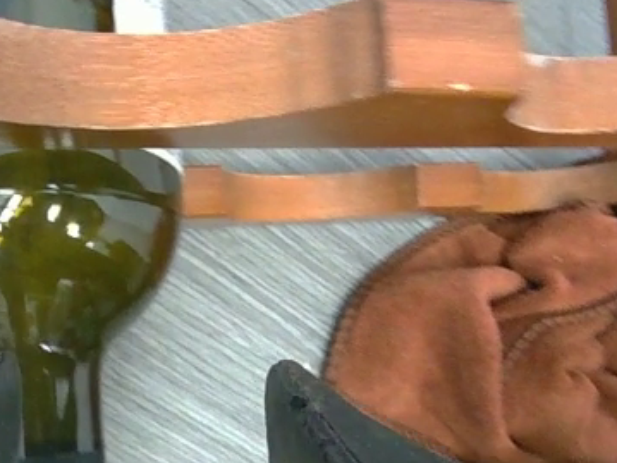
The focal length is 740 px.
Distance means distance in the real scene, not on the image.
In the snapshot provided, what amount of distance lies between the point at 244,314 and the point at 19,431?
12.7 cm

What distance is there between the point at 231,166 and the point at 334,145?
127mm

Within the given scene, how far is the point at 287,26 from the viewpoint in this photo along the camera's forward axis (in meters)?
0.12

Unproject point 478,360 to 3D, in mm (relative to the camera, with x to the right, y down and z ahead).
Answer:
(58, 46, 275)

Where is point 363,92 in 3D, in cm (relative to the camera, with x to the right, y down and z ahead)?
(0.7, -2.0, 11.4)

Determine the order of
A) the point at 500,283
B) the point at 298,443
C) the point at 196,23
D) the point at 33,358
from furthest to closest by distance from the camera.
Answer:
the point at 500,283, the point at 196,23, the point at 33,358, the point at 298,443

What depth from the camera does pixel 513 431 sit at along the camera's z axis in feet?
0.92

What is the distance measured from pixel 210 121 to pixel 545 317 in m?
0.21

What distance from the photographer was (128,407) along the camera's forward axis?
0.24 m

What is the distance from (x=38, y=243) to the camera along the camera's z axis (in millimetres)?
145

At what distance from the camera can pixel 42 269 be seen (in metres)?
0.15

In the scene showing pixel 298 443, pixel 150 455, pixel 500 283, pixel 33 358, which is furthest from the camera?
pixel 500 283

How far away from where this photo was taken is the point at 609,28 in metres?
0.34

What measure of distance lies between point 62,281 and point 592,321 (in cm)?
22.0

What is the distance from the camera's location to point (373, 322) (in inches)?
10.84

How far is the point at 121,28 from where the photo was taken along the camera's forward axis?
0.520ft

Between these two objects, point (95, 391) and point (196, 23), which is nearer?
point (95, 391)

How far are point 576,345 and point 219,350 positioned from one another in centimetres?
13.3

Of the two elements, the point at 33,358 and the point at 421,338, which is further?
the point at 421,338

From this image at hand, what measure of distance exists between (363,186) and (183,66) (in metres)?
0.15

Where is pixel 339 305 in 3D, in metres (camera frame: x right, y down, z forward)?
(0.010, 0.028, 0.283)

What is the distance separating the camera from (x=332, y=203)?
0.26 m

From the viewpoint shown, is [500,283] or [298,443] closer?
[298,443]
